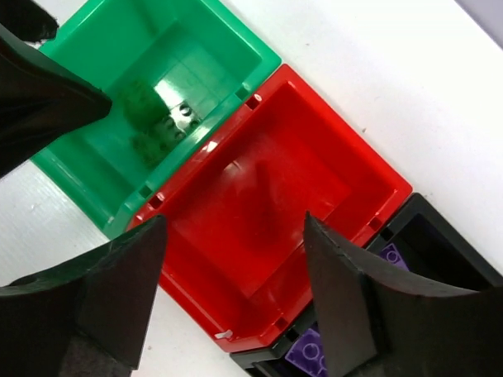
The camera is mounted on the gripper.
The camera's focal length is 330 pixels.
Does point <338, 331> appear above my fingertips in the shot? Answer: No.
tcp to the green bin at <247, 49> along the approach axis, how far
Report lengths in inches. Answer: 4.9 inches ahead.
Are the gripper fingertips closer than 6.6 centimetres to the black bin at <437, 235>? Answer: no
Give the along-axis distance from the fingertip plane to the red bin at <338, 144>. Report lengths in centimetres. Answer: Approx. 8.3 centimetres.
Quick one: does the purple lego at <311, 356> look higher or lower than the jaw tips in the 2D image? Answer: In the 2D image, the purple lego at <311, 356> appears lower than the jaw tips.
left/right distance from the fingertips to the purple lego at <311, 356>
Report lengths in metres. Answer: Roughly 0.059 metres right.
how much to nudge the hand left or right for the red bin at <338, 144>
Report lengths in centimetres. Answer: For the red bin at <338, 144>: 6.9 centimetres right.
